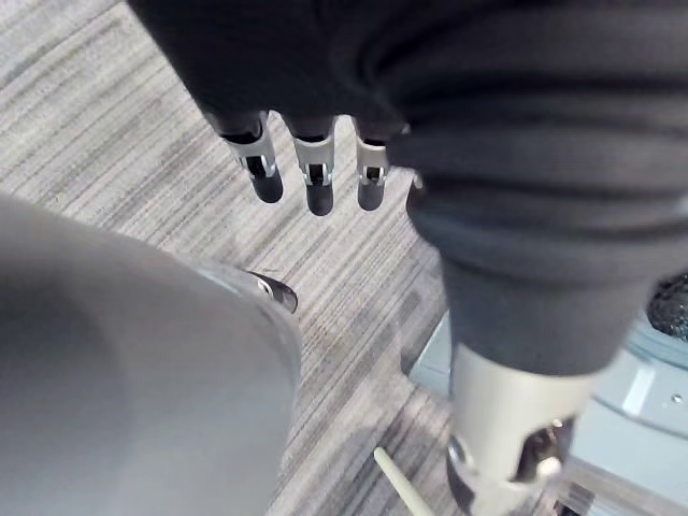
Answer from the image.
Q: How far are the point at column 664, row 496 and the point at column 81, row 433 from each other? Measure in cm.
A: Somewhere around 38.3 centimetres.
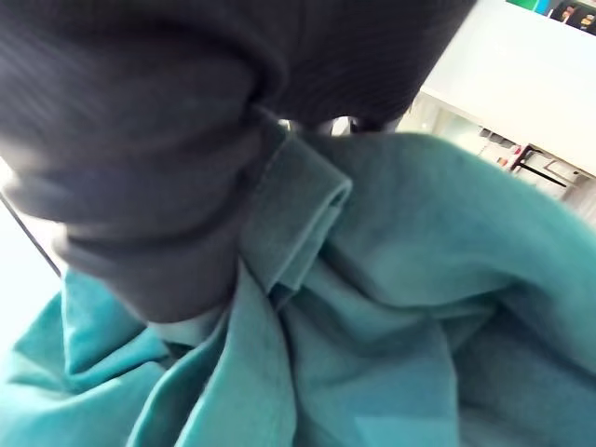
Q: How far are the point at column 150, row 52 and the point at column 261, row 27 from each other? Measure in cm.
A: Somewhere around 1.4 centimetres.
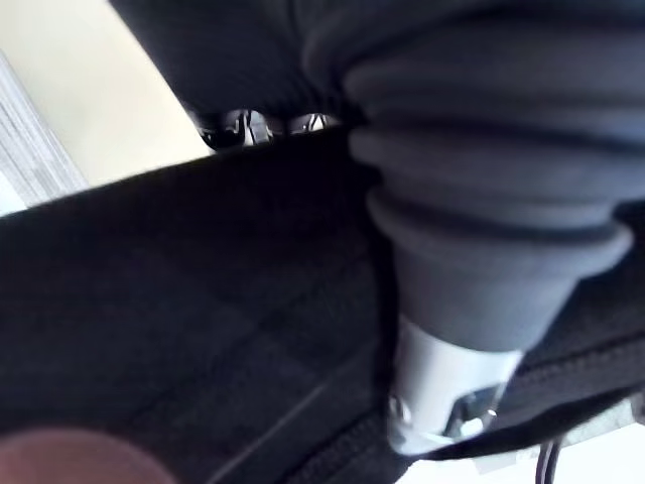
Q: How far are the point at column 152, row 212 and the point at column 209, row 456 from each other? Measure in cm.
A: Somewhere around 6.4 centimetres.
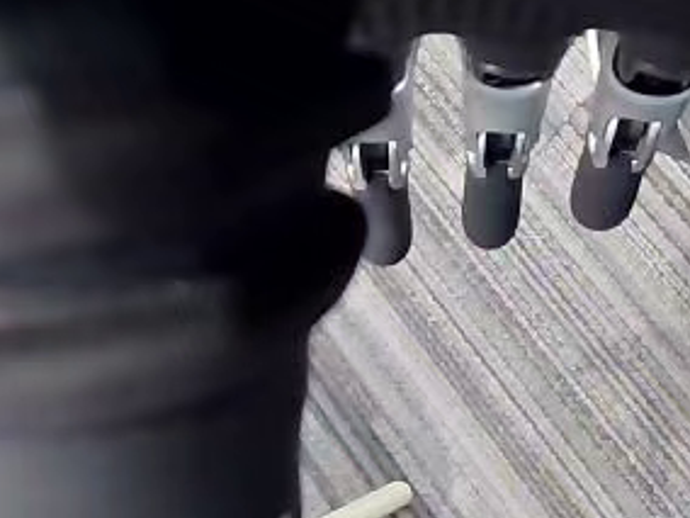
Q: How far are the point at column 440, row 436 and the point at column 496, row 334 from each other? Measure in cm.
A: Somewhere around 11.4 centimetres.
